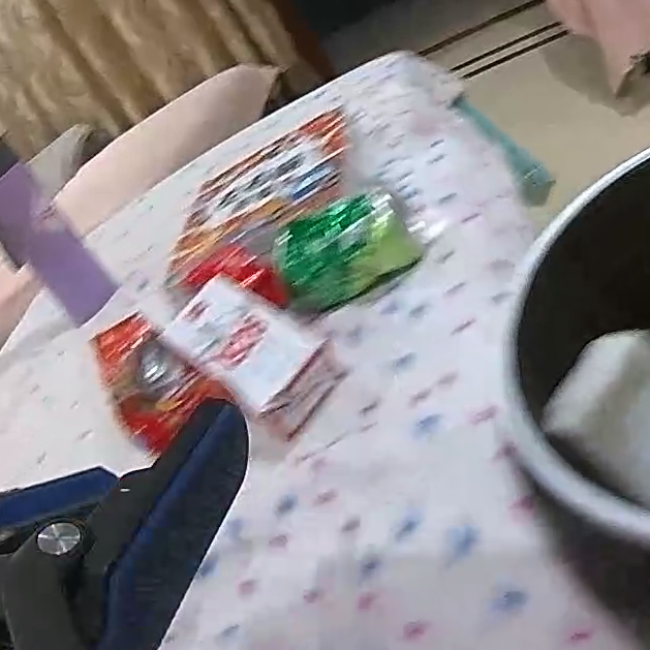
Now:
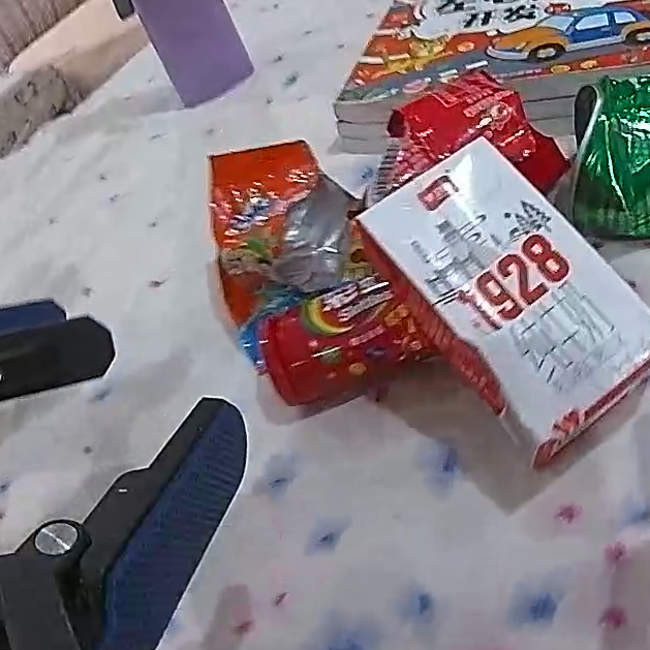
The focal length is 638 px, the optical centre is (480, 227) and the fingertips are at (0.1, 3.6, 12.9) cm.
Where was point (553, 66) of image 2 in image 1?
[281, 221]
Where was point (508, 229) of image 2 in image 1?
[232, 320]
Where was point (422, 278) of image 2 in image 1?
[196, 356]
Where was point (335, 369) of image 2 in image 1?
[177, 426]
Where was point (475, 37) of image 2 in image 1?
[237, 220]
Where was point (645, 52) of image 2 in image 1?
[331, 191]
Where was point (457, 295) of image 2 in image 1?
[212, 358]
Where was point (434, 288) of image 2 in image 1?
[201, 359]
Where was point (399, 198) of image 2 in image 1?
[178, 321]
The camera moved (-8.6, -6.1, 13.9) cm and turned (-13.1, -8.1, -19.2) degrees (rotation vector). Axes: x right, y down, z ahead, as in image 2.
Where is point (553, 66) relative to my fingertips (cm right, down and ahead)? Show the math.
Match in image 1: (281, 221)
Lens distortion: too large to triangulate
Depth by eye: about 27.7 cm
Right of the camera: about 3.2 cm
Down from the camera: about -7.2 cm
From the fingertips = (right, down, depth) - fingertips = (3.2, -7.2, 27.7) - (0.1, 3.6, 12.9) = (3.1, -10.8, 14.8) cm
Between the fingers? no
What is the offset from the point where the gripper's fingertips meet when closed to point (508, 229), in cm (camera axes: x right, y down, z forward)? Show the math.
Match in image 1: (232, 320)
Lens distortion: too large to triangulate
Depth by eye: about 17.7 cm
Right of the camera = (x - centre x) * depth / focal length = (508 - 480) * 17.7 / 638 = 0.8 cm
Down from the camera = (y - centre y) * depth / focal length = (229 - 227) * 17.7 / 638 = 0.1 cm
From the fingertips = (right, down, depth) - fingertips = (0.8, 0.1, 17.7) - (0.1, 3.6, 12.9) = (0.7, -3.5, 4.8) cm
Between the fingers? no
